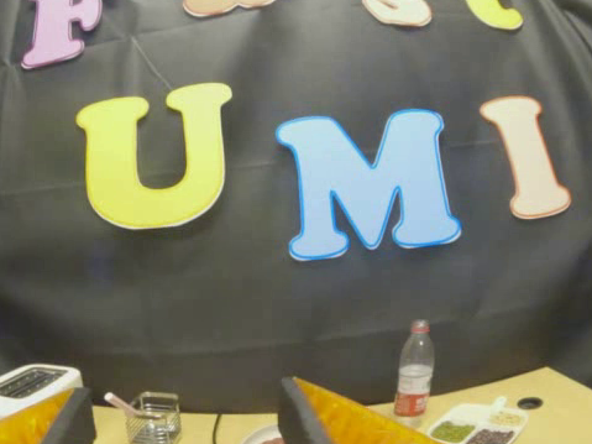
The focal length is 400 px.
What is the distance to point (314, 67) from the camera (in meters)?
0.85

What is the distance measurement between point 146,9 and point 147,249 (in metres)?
0.71

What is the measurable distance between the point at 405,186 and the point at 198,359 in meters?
0.60

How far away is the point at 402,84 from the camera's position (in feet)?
2.85

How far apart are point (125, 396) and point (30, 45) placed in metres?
1.07

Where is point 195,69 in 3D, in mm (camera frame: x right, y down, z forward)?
(-211, -399, 827)

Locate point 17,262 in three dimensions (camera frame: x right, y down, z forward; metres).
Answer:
(-0.623, 0.112, 0.732)

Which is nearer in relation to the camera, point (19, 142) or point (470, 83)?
point (19, 142)

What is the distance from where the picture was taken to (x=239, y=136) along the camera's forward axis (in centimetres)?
82.1

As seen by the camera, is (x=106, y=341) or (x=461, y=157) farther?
(x=461, y=157)

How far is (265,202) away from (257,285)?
193 millimetres

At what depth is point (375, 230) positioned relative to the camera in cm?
82.4

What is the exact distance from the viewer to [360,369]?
31.12 inches

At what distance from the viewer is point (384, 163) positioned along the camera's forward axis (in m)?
0.84

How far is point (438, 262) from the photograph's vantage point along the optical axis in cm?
81.8

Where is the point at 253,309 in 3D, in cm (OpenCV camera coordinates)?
(-8.0, 20.4, 79.2)

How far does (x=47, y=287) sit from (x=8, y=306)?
0.13 meters

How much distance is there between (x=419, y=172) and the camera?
2.764 ft

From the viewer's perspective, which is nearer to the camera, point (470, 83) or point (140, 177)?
point (140, 177)

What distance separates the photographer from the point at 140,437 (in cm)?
58.0

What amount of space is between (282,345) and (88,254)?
1.549 feet
